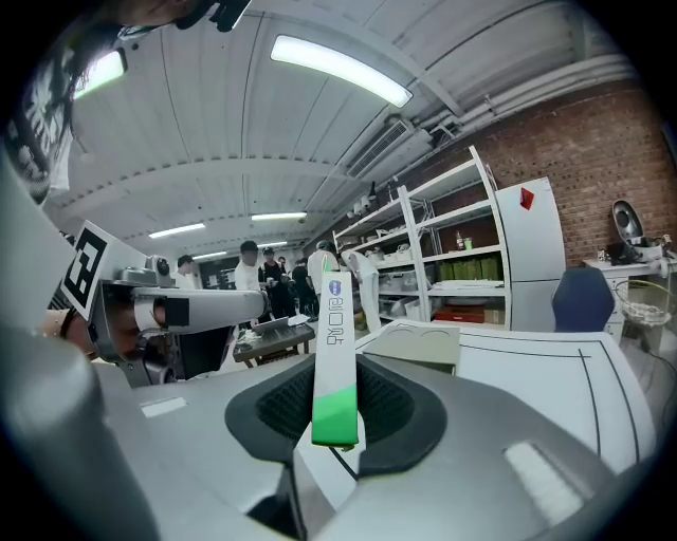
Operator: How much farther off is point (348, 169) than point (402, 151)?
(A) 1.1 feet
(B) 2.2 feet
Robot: B
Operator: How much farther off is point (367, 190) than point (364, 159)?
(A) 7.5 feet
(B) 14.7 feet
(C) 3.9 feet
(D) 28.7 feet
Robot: C
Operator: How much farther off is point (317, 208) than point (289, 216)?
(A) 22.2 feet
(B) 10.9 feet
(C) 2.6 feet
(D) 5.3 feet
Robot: C
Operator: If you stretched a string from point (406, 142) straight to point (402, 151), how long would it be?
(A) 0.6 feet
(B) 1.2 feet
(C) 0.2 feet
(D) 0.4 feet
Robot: A
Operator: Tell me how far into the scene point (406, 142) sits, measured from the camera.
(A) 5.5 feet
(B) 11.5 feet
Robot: A
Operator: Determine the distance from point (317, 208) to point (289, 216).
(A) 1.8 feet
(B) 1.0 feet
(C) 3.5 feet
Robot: C
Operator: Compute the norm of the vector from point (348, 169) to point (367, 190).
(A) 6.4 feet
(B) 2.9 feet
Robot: B
